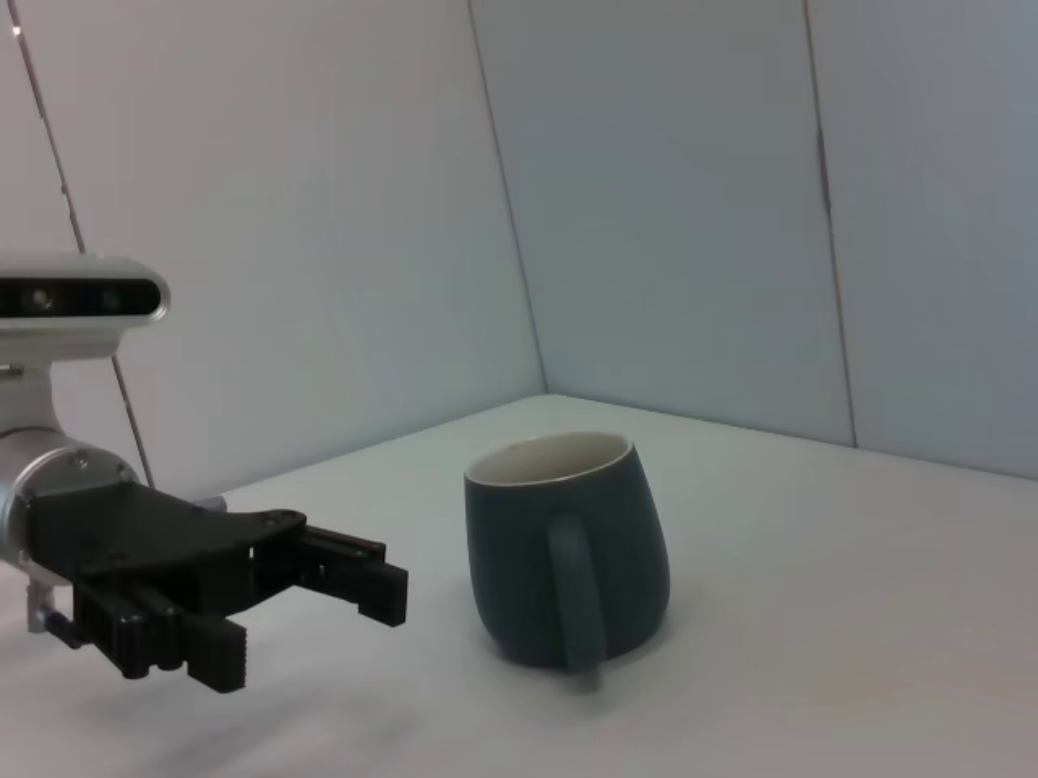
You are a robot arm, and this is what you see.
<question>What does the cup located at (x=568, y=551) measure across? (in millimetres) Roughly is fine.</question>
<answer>Approx. 89mm.</answer>
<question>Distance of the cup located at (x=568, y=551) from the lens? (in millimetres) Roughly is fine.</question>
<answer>Approx. 408mm.</answer>
